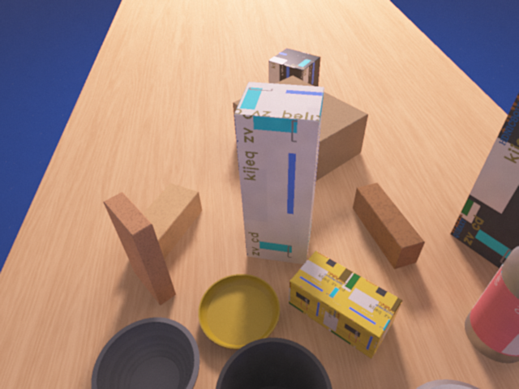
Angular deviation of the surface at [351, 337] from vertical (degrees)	0
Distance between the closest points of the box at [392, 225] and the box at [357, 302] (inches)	2
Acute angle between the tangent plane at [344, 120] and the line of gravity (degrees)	90
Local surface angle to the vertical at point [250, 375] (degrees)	4
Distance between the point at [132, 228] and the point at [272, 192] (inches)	5
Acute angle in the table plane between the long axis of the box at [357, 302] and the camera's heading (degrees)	50
